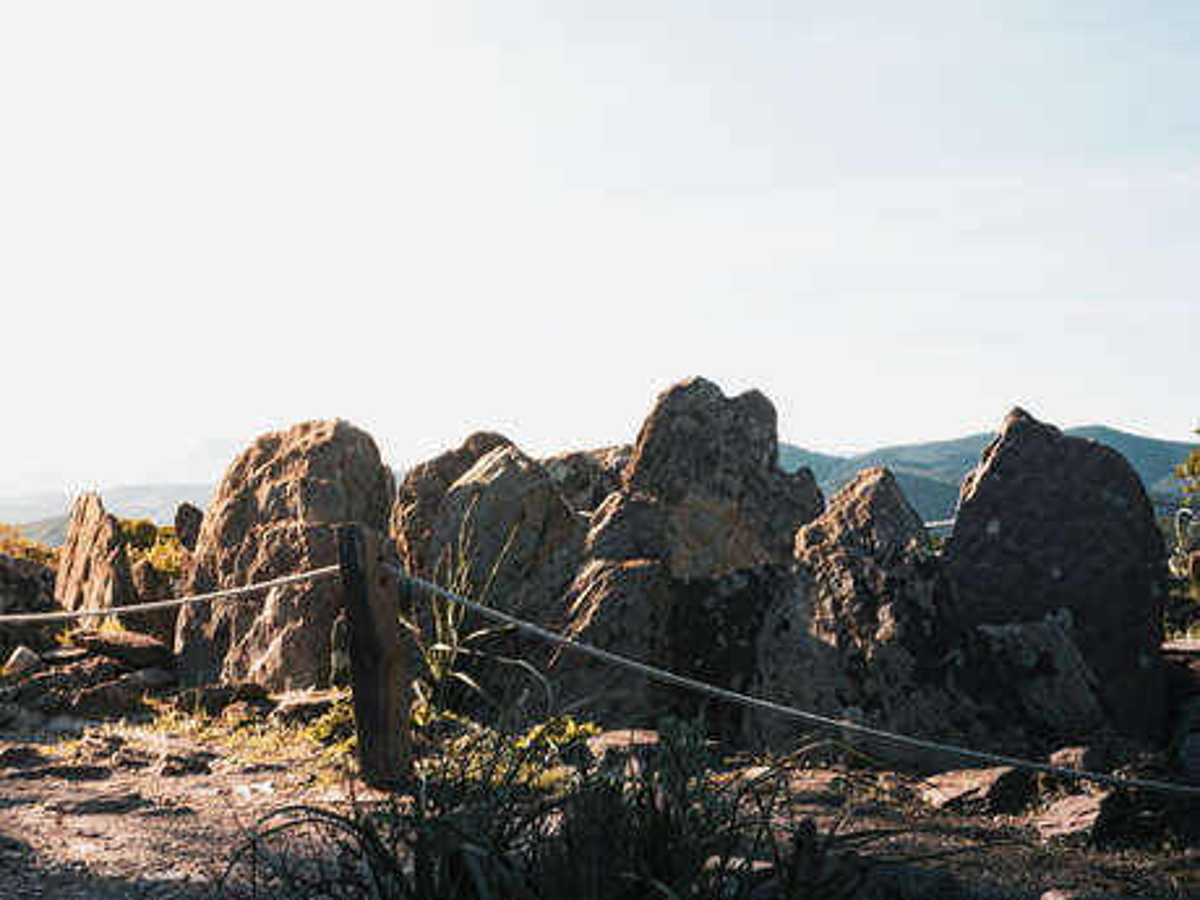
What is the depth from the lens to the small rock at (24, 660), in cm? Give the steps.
Edges: (4, 663), (42, 662)
Physical size across the line of sight ≈ 28.4 cm
Size in pixels = √((42 - 4)² + (663 - 662)²) = 38 px
Focal length ≈ 1130 px
Distance from the camera = focal length · physical size / size in pixels = 1130 · 28.4 / 38 = 844.5 cm
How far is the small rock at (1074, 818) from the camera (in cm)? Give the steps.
Edges: (1031, 822), (1118, 806)
Physical size across the line of sight ≈ 33.4 cm
Size in pixels = √((1118 - 1031)² + (822 - 806)²) = 88 px
Distance from the camera = focal length · physical size / size in pixels = 1130 · 33.4 / 88 = 428.9 cm
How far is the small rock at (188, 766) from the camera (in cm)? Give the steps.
Edges: (157, 764), (211, 763)
Physical size across the line of sight ≈ 28.9 cm
Size in pixels = √((211 - 157)² + (764 - 763)²) = 54 px
Distance from the camera = focal length · physical size / size in pixels = 1130 · 28.9 / 54 = 604.8 cm
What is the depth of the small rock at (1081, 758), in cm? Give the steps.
Edges: (1048, 757), (1106, 758)
Physical size across the line of sight ≈ 24.3 cm
Size in pixels = √((1106 - 1048)² + (758 - 757)²) = 58 px
Distance from the camera = focal length · physical size / size in pixels = 1130 · 24.3 / 58 = 473.4 cm
